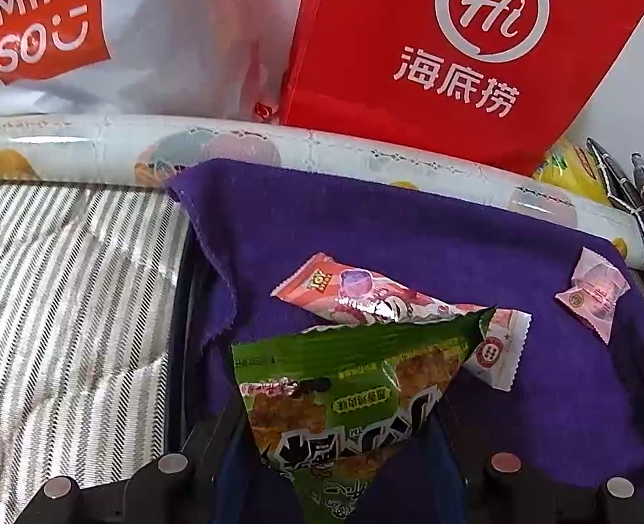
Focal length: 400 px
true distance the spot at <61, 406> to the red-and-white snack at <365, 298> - 15cm
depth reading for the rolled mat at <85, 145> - 19cm
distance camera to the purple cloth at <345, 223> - 23cm
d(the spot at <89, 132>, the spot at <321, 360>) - 20cm
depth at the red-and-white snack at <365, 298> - 18cm
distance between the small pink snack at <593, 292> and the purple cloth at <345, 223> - 19cm
